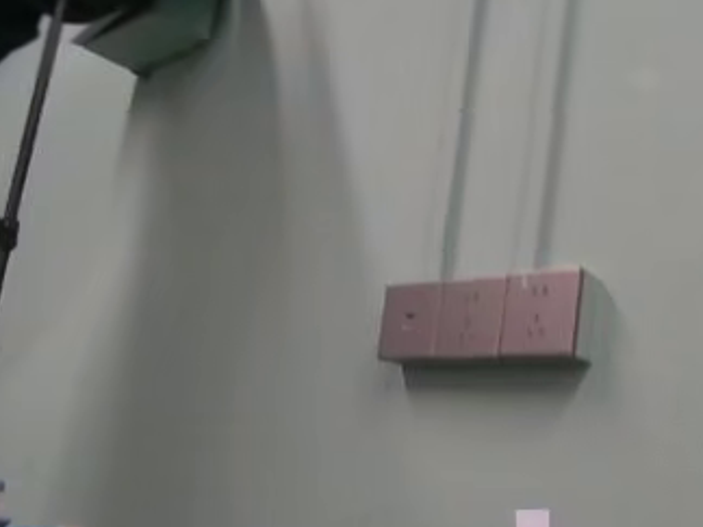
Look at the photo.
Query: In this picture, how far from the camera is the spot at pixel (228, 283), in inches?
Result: The spot at pixel (228, 283) sits about 51.2 inches away.
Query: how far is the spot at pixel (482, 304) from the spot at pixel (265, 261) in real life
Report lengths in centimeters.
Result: I'd say 44.8 centimeters.
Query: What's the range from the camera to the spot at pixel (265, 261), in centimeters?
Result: It's about 124.8 centimeters away.
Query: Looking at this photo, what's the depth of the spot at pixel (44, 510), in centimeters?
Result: Maybe 153.5 centimeters.
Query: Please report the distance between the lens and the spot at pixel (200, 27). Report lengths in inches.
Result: I'd estimate 60.0 inches.
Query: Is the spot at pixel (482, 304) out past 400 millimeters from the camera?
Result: Yes.
